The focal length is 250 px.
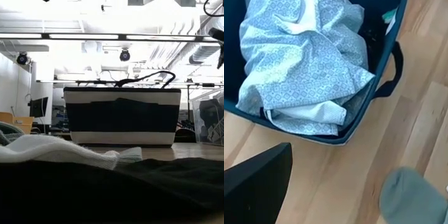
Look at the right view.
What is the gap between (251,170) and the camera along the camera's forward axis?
0.080 m

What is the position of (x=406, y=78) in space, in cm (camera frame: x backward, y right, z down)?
(-47.3, 13.6, -6.5)

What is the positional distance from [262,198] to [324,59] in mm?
283

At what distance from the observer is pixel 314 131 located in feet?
1.056

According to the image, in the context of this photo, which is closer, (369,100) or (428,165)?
(369,100)

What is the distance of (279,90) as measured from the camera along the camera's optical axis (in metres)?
0.320

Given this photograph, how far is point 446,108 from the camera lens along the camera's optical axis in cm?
44.4

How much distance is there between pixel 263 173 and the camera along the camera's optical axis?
8.2cm

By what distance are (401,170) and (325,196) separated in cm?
13.5

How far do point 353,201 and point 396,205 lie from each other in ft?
0.234

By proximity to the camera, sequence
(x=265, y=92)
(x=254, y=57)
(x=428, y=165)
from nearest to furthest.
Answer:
(x=265, y=92) < (x=254, y=57) < (x=428, y=165)

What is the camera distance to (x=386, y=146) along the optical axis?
1.425 ft

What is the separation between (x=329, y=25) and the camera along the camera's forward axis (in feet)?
1.187

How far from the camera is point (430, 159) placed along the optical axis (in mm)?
418

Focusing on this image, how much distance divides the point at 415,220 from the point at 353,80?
0.244 metres

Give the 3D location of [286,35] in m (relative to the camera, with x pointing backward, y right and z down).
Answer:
(-0.360, -0.069, -0.107)

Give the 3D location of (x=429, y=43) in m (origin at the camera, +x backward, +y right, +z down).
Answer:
(-0.492, 0.190, -0.138)

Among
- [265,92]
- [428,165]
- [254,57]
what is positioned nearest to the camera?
[265,92]

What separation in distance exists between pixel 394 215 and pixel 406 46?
32.0cm

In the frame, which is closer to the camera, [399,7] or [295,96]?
[295,96]

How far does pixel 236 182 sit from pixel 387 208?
0.372 meters

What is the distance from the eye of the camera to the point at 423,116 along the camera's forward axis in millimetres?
445
